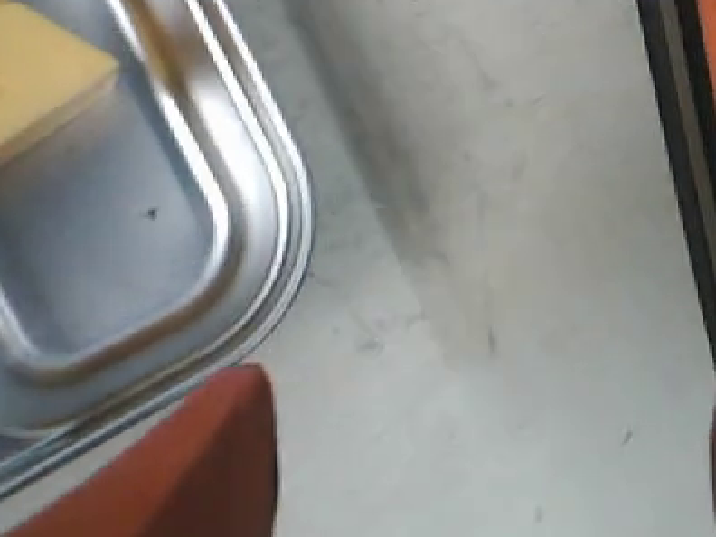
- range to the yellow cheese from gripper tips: 16 centimetres
